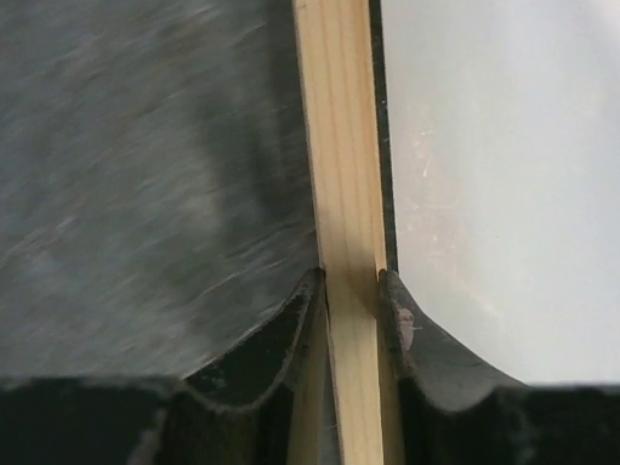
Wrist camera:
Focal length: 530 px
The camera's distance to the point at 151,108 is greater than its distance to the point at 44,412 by 0.11 m.
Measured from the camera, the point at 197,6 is 0.14 m away.
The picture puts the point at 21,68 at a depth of 0.14 m.
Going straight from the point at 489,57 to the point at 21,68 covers 0.13 m.
